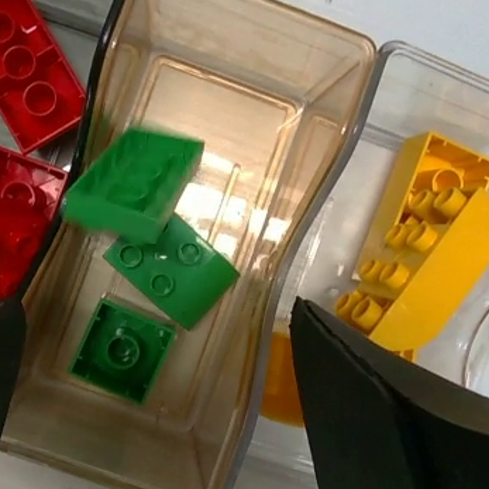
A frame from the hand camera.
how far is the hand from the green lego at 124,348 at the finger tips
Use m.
approx. 0.07 m
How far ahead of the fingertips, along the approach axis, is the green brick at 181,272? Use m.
approx. 0.05 m
